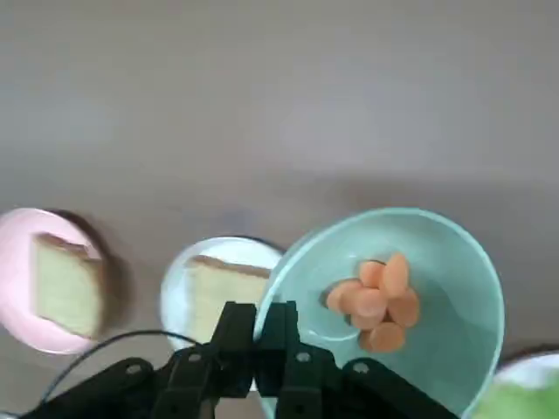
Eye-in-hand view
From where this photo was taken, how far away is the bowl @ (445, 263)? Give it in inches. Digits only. 6.5
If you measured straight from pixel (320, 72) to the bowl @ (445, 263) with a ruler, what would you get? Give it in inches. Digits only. 9.7
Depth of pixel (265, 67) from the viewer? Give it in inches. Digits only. 13.9
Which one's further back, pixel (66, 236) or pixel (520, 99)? pixel (66, 236)
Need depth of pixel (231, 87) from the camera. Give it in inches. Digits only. 14.4
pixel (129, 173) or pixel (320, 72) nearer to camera pixel (320, 72)
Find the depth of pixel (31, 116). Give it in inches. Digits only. 17.3
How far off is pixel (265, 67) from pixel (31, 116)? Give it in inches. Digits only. 12.8
